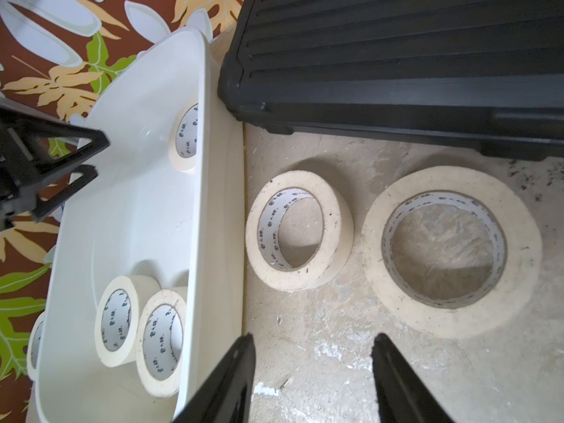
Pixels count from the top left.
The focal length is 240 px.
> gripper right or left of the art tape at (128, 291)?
Right
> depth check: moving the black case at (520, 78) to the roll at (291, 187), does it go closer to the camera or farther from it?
Farther
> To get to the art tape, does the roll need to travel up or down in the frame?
Down
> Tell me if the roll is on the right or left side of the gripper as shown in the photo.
Left
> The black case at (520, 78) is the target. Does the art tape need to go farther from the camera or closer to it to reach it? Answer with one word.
Closer
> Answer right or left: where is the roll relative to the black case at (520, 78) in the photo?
Left
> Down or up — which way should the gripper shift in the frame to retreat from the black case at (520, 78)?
Down
